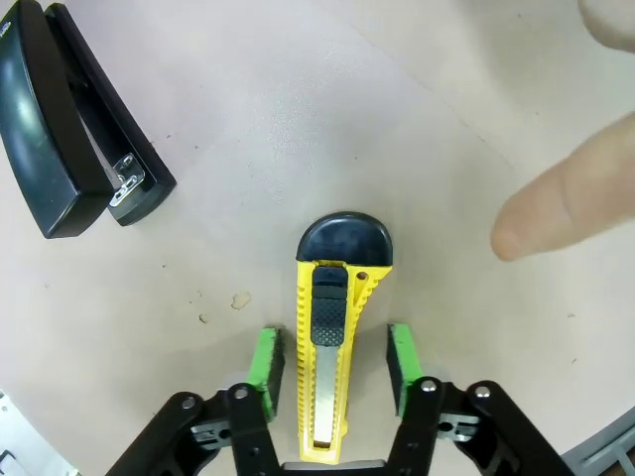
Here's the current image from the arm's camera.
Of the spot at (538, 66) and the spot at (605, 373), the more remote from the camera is the spot at (605, 373).
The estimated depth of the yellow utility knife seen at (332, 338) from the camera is 148 mm.
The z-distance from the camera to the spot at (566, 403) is 167 mm.
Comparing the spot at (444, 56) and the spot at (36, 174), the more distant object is the spot at (444, 56).
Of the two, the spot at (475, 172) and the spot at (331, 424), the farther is the spot at (331, 424).
